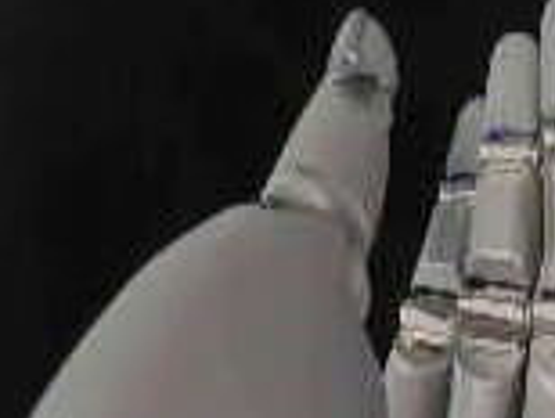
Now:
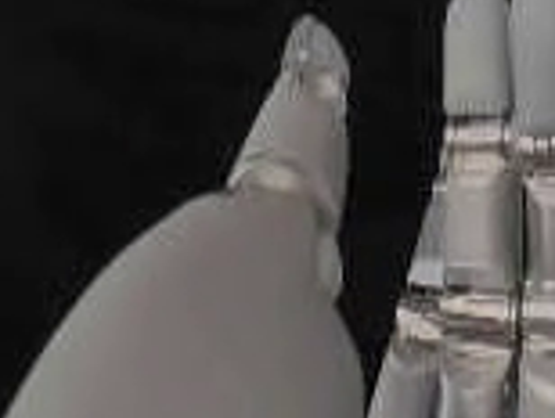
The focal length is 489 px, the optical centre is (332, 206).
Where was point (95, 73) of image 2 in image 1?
[265, 9]
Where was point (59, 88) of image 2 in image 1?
[227, 11]
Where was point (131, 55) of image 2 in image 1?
[304, 4]
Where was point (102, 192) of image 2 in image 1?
[247, 130]
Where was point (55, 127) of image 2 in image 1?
[215, 49]
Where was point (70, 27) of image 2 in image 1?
out of view
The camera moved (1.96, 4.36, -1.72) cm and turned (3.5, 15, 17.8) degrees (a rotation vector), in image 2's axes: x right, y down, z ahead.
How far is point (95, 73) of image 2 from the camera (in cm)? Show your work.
Match in image 1: (265, 9)
Lens distortion: too large to triangulate
Depth by eye ≈ 86.9 cm
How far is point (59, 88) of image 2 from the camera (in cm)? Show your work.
Match in image 1: (227, 11)
Lens distortion: too large to triangulate
Depth by eye ≈ 85.0 cm
